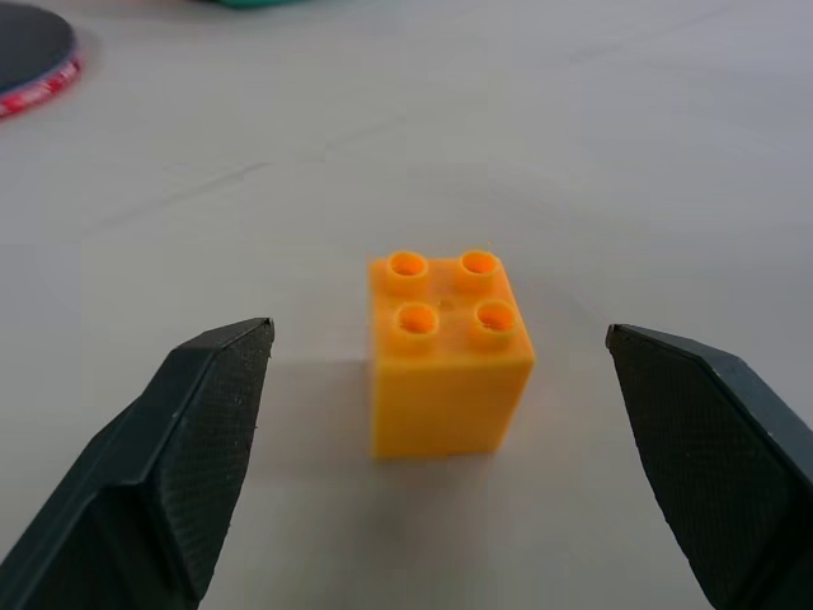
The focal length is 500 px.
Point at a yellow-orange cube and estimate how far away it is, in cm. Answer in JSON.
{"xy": [447, 355], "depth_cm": 10.3}
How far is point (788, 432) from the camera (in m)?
0.06
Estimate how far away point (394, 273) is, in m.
0.12
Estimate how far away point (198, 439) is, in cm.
6.6
